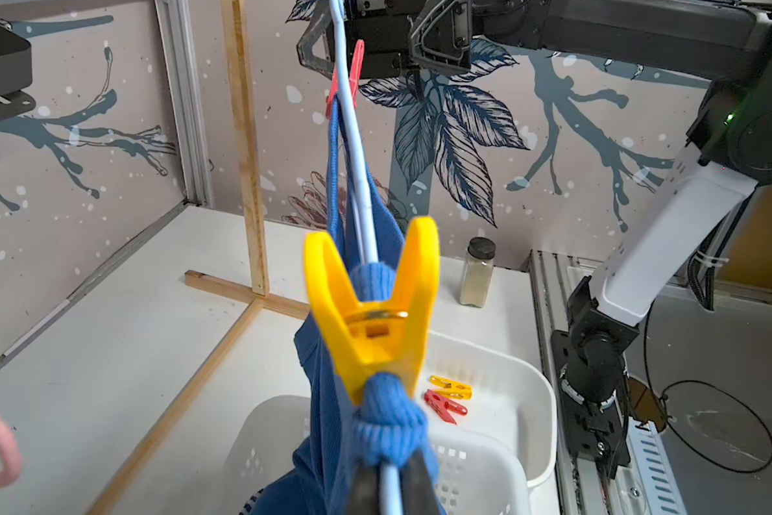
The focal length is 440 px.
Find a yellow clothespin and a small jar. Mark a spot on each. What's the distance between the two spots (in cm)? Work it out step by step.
Yellow clothespin: pixel (372, 333), depth ≈ 9.0 cm
Small jar: pixel (480, 254), depth ≈ 68.8 cm
Offset in the image plane ≈ 16.2 cm
Depth offset = 68.8 - 9.0 = 59.8 cm
Distance = √(offset in the image plane² + depth offset²) = √(16.2² + 59.8²) = 62.0 cm
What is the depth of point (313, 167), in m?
0.904
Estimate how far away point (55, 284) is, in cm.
69.8
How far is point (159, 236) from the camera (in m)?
0.827
